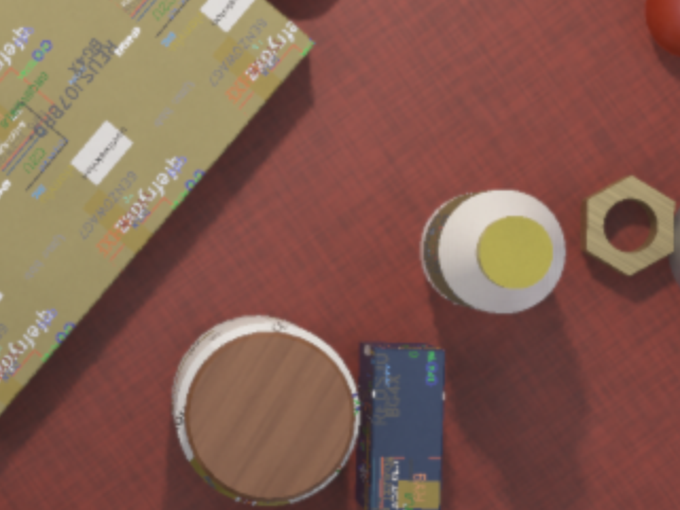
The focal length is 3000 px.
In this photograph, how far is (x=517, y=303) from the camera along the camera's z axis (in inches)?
49.64

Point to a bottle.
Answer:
[492, 250]

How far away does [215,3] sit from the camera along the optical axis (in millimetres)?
1301

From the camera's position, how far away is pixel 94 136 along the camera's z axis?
4.256ft

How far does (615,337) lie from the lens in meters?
1.365

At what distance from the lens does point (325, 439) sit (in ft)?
4.014

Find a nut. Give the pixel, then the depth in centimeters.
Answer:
(655, 238), 134.5 centimeters

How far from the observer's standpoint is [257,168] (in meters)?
1.352

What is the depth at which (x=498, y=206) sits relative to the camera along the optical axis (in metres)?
1.254
